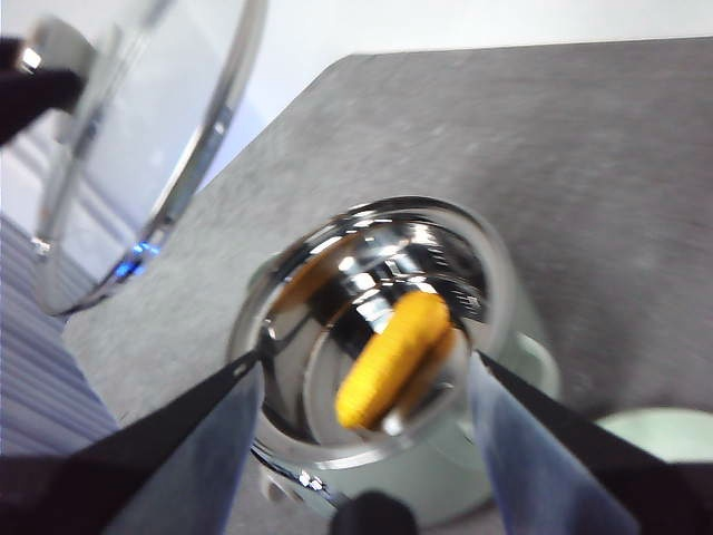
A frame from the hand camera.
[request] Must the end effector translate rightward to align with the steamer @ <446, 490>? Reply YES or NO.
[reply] YES
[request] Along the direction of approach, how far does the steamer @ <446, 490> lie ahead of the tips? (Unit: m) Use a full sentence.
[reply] Depth-wise, along the approach, the steamer @ <446, 490> lies in front of the fingers by 0.142 metres.
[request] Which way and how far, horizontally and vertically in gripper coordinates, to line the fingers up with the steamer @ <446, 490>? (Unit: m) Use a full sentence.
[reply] The alignment correction needed for the steamer @ <446, 490> in the gripper's own frame is 0.054 metres right and 0.188 metres down.
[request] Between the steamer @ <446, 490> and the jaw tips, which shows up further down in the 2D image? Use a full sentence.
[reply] The steamer @ <446, 490> is further down in the 2D image.
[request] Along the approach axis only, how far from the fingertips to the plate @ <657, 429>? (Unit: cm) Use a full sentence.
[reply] Ignoring sideways offset, the plate @ <657, 429> is ahead of the fingertips along the approach axis by 16.3 centimetres.
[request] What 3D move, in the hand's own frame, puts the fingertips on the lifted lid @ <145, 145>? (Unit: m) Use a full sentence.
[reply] Measured from the fingertips in the tool frame, the lifted lid @ <145, 145> lies 0.111 metres left, 0.037 metres up and 0.146 metres forward.
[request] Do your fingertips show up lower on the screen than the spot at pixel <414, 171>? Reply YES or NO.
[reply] YES.
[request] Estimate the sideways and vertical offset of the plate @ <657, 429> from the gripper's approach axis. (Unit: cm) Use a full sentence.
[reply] Aligning the claw with the plate @ <657, 429> in the gripper's own frame takes 19.9 centimetres right and 15.5 centimetres down.
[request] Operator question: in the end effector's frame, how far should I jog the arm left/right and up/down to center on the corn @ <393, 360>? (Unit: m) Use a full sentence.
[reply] Aligning the claw with the corn @ <393, 360> in the tool frame takes 0.023 metres right and 0.139 metres down.
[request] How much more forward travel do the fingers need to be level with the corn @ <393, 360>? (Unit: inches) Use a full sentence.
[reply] Moving straight along its axis, the tool tip reaches the level of the corn @ <393, 360> after 8.8 inches.
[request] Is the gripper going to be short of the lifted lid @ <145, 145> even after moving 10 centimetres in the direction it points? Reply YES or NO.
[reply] YES
